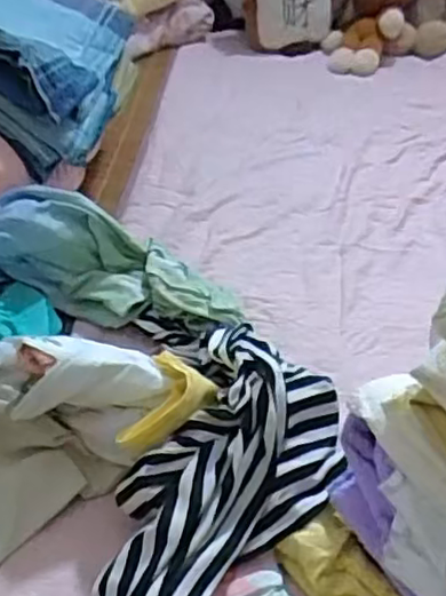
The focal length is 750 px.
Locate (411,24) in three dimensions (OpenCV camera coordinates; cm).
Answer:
(36.6, -52.8, 162.0)

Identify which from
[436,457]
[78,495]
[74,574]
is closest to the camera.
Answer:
[436,457]

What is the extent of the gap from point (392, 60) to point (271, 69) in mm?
260

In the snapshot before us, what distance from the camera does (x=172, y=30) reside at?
1.51 m

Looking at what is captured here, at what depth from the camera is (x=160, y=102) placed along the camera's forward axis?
127.1 cm

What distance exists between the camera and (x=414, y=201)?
44.48 inches

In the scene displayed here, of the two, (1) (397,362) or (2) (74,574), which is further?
(1) (397,362)

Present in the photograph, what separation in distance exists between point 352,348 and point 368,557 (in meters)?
0.31

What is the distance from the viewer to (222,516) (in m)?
0.56

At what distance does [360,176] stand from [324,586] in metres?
0.74

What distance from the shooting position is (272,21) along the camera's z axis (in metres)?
1.56

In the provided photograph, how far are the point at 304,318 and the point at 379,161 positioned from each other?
1.464 ft

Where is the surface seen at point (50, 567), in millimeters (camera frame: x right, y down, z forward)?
(-133, 209, 548)

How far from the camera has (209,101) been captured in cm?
132.8

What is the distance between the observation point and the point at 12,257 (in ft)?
2.54

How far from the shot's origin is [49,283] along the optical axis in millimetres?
802

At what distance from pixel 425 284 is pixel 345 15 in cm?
81.0

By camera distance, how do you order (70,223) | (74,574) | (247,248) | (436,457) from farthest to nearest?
(247,248) > (70,223) > (74,574) > (436,457)

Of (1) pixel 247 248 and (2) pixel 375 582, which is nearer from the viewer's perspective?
(2) pixel 375 582

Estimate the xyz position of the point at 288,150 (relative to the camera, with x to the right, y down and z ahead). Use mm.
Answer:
(99, -223, 1224)

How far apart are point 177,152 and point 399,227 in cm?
34.9

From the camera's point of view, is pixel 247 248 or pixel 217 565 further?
pixel 247 248

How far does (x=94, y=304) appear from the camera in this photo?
80.1 centimetres
